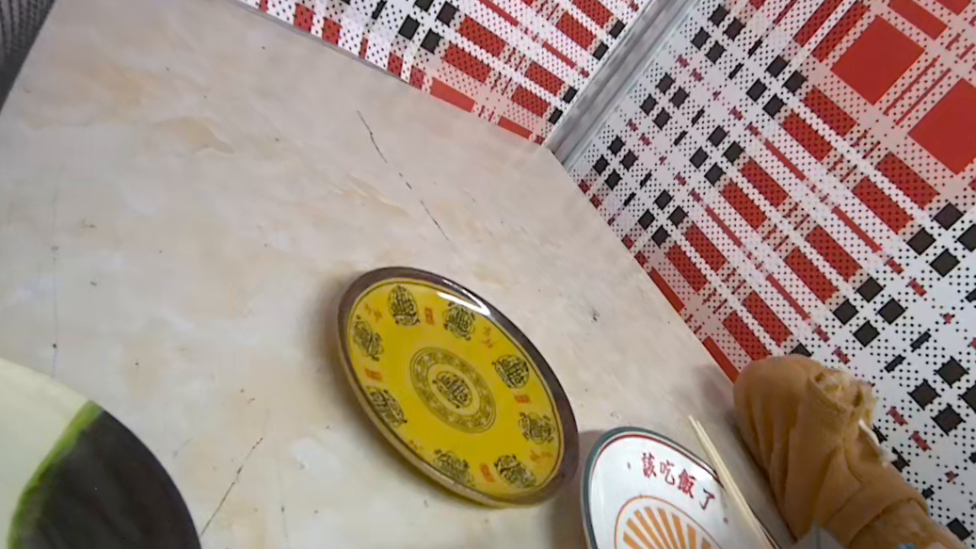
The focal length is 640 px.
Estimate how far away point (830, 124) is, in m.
0.73
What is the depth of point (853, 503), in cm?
46.0
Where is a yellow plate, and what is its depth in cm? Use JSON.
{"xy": [456, 388], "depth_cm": 34.9}
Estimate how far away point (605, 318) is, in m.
0.57
